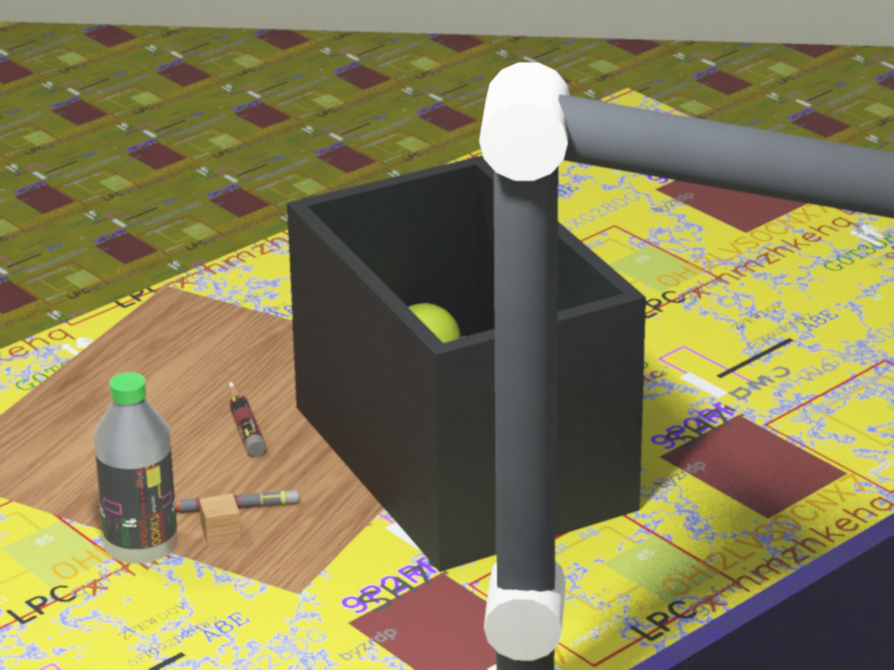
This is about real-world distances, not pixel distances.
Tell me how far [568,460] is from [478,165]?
0.324 metres

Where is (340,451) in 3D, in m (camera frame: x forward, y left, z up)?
(2.455, 0.098, -0.107)

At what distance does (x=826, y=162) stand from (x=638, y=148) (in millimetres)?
130

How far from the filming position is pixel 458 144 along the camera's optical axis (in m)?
4.986

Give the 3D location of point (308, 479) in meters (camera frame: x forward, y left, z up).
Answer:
(2.430, 0.126, -0.132)

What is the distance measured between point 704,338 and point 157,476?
2.045 feet

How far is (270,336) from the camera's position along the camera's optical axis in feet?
8.690

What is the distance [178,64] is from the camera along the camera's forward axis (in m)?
5.301

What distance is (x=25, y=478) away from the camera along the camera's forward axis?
7.994ft

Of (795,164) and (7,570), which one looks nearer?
(795,164)

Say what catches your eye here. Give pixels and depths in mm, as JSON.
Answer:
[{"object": "marker", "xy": [246, 422], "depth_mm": 2480}, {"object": "bottle", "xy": [135, 475], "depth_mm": 2274}]

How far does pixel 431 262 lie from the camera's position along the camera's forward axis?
2512mm

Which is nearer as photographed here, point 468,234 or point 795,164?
point 795,164

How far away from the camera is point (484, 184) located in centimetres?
247.6

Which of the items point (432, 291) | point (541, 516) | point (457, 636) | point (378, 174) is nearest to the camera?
point (541, 516)

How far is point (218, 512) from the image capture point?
7.658ft

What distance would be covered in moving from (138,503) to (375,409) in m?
0.224

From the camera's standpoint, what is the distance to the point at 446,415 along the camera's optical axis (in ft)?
7.307
